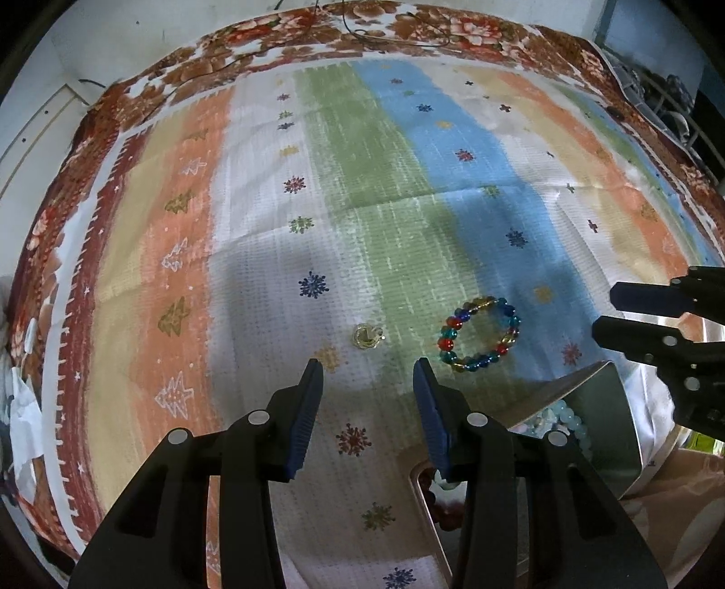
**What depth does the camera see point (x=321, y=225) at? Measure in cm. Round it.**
23cm

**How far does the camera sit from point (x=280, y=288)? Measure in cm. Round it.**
21cm

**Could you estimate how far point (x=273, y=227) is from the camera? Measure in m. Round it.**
0.23m

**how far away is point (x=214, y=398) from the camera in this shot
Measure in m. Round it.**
0.17m

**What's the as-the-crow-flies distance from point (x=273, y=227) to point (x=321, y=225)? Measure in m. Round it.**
0.04m

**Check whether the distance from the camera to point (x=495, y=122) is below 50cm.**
yes

